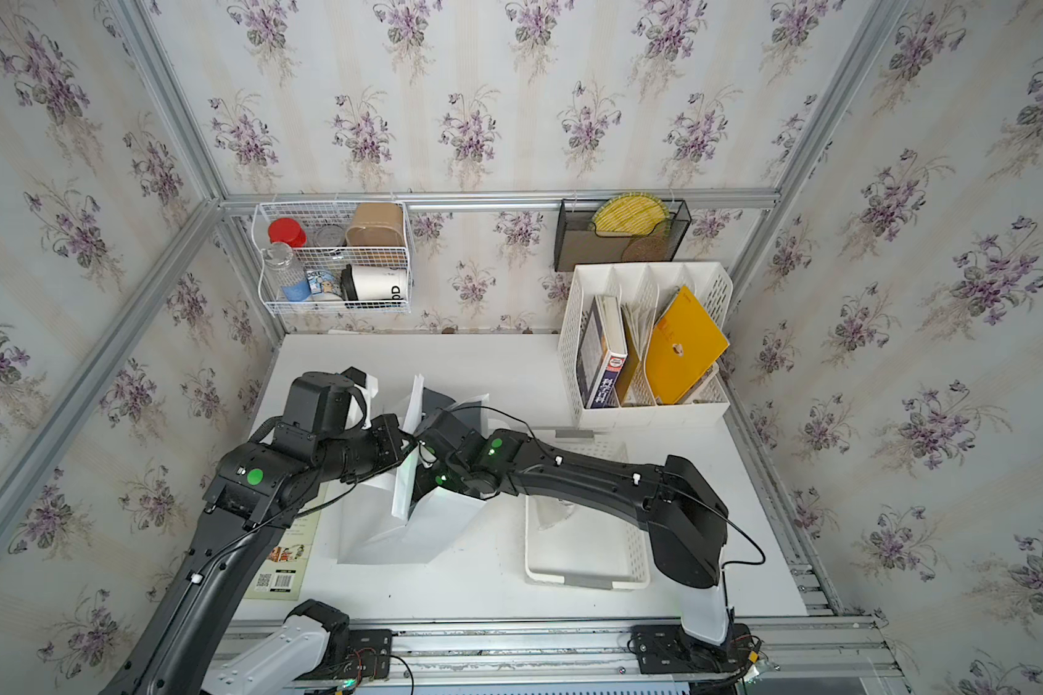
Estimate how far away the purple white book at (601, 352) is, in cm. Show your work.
True size: about 24.2 cm
Edge pixels: (601, 295), (601, 410)
Apparent size = 410 - 295 = 115 px
Focal length: about 450 px
Depth = focal length * true size / apparent size = 450 * 24.2 / 115 = 94.7 cm
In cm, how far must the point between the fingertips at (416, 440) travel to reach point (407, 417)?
3.7
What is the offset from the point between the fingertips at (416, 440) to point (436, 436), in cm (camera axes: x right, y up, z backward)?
3.3, 0.9, 3.4
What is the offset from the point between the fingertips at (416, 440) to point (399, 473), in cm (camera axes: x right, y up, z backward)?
-1.5, -3.7, 5.4
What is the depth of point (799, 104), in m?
0.85
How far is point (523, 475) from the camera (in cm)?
56.8
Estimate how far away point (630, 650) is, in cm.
74.2
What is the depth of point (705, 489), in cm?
51.2
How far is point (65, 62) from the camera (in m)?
0.62
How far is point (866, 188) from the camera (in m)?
0.80
